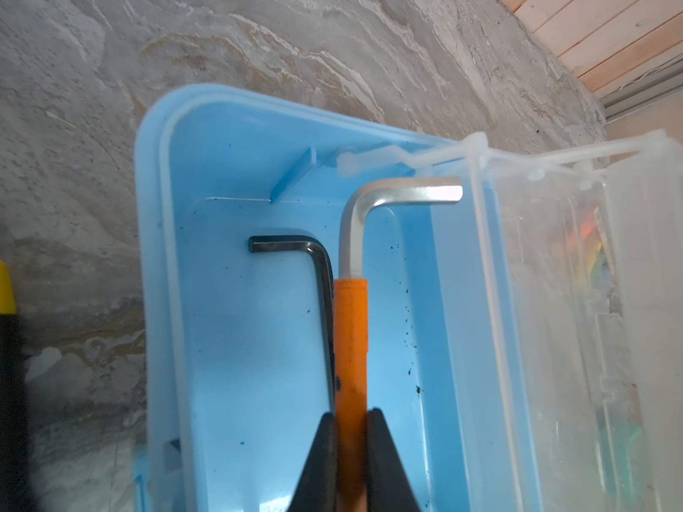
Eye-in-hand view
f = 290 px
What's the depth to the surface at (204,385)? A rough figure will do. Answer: Approx. 5in.
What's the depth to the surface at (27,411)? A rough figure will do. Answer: Approx. 4in.
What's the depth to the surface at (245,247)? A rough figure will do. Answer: Approx. 6in.
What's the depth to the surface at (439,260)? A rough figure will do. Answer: Approx. 5in.
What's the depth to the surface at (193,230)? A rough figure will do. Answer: Approx. 6in.
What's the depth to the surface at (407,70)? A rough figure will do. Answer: Approx. 9in.
